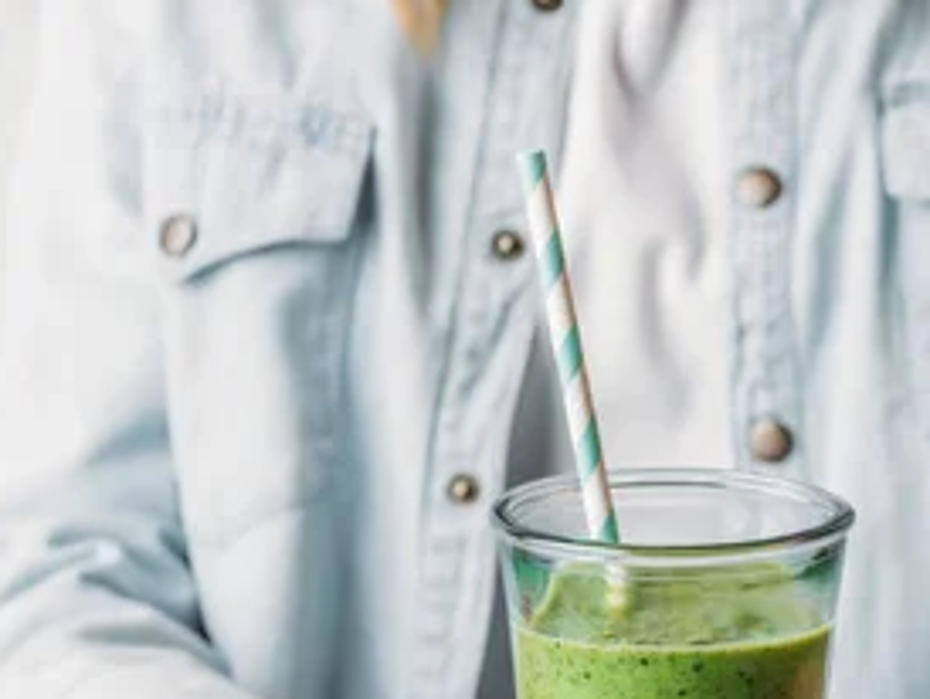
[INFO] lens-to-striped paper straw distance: 96 cm
